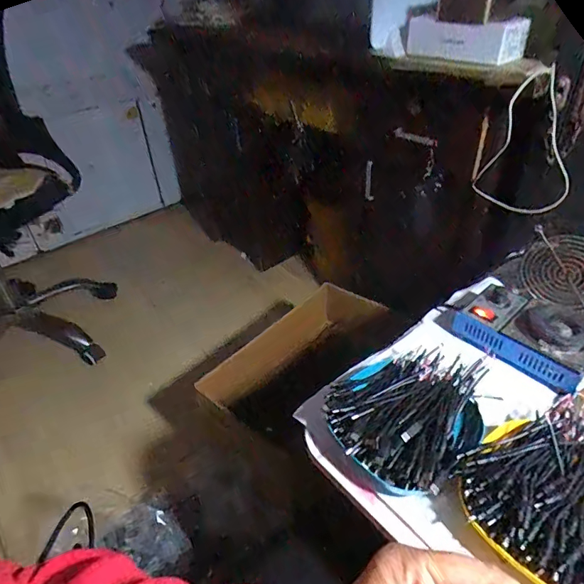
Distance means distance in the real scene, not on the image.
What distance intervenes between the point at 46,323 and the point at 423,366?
1.173 metres

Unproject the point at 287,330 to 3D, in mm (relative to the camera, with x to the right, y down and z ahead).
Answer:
(-11, 101, 1113)

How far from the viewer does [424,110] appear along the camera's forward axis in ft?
2.676

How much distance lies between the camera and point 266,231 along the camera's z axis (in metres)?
1.425

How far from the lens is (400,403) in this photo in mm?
435

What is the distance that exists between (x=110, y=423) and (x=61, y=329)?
326mm

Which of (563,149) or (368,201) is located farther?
(368,201)

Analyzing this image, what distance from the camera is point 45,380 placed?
4.514ft

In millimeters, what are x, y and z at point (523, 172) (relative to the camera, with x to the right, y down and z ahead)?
(390, -200, 714)

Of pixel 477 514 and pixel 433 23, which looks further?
pixel 433 23

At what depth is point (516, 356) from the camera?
0.500 m

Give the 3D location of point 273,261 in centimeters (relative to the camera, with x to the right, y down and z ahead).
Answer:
(-6.8, -11.1, 158.0)

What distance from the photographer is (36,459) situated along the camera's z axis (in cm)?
135.4

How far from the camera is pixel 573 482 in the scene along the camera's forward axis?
14.25 inches

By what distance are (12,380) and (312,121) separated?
1.177m

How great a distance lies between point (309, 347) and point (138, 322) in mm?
699

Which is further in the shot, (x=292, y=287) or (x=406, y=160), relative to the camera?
(x=292, y=287)

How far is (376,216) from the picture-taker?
1.001m

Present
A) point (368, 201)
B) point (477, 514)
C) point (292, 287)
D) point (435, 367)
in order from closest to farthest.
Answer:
point (477, 514)
point (435, 367)
point (368, 201)
point (292, 287)

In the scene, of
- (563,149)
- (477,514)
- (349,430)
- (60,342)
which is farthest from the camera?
(60,342)

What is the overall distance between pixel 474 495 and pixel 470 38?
68.6 cm

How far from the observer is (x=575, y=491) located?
356mm

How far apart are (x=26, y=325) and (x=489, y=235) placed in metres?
1.271
